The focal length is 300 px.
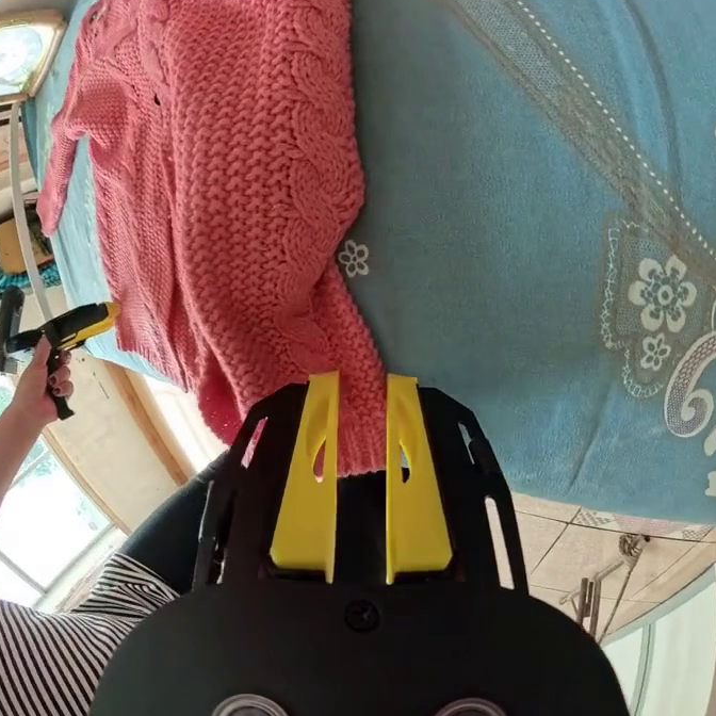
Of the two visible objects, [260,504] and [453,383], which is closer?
[260,504]

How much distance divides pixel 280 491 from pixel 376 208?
126 millimetres

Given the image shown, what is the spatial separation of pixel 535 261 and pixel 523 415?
0.08 metres

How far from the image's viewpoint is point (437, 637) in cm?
3.6

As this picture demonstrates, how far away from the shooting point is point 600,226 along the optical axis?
91mm

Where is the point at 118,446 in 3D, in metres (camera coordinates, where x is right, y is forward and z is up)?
(-2.392, 2.323, -0.823)

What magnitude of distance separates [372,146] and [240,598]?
0.538 ft

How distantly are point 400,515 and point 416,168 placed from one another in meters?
0.13

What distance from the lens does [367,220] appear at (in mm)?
138

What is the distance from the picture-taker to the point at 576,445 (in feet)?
0.43

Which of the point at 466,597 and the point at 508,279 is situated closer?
the point at 466,597

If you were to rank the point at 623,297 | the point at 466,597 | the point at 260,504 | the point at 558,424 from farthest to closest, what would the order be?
the point at 558,424 → the point at 623,297 → the point at 260,504 → the point at 466,597

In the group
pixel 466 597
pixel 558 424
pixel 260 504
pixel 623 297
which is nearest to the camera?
pixel 466 597

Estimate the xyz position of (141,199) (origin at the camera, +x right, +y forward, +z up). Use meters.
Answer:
(-0.196, 0.210, 0.147)

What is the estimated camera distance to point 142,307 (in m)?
0.28

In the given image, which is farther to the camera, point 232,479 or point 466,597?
point 232,479

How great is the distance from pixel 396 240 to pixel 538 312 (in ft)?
0.24

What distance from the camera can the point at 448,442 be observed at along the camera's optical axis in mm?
85

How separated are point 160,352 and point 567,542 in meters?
1.29

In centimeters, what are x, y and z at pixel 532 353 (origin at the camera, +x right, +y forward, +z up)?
(8.3, 12.8, 0.4)

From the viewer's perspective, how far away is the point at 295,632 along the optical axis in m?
0.04

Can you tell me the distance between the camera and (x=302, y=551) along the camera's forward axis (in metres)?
0.06

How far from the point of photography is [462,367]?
0.490 ft
